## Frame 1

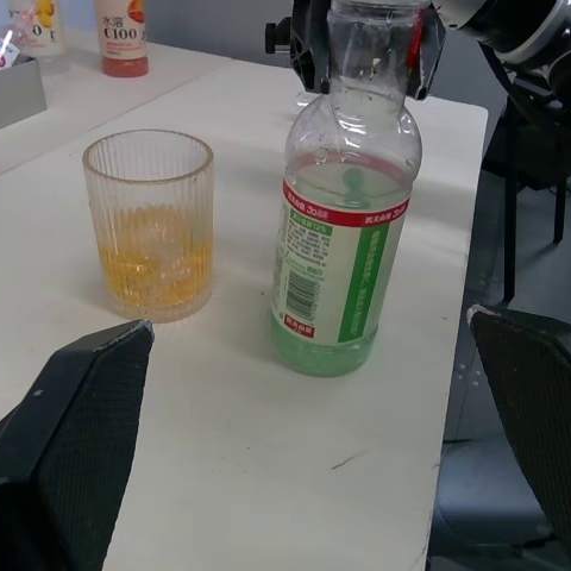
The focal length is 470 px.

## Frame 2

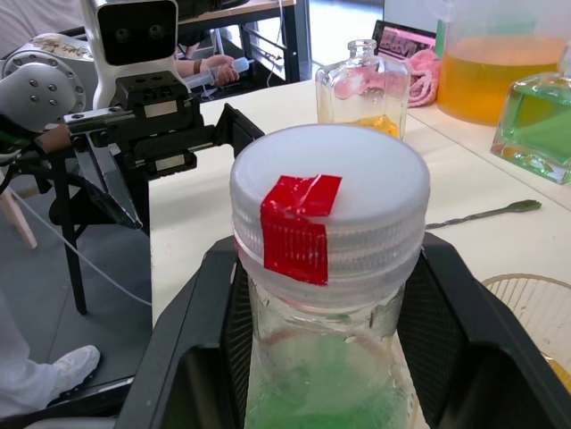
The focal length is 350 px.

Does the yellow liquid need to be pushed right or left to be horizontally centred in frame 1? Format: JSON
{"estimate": "right"}

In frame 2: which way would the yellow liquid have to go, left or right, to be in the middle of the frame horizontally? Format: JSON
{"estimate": "left"}

